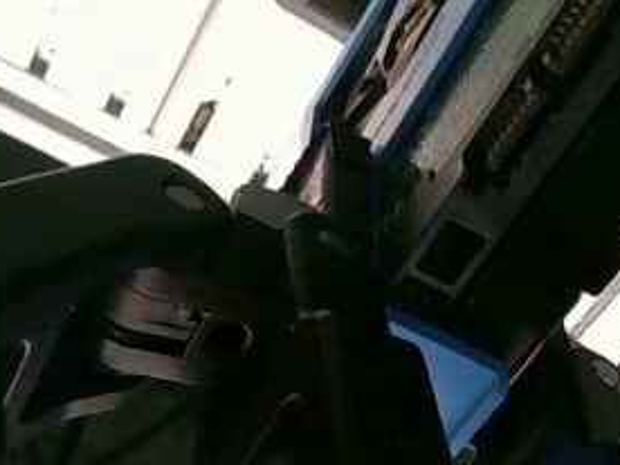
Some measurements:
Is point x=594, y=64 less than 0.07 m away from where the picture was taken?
no
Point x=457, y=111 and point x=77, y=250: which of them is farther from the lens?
point x=457, y=111
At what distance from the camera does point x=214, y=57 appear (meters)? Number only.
0.440
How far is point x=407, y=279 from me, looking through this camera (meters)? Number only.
0.123
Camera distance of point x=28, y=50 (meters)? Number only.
0.444
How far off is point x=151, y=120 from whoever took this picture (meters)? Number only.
0.457
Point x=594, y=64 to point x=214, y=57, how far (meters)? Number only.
0.349
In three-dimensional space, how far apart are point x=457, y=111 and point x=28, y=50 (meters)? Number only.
0.360
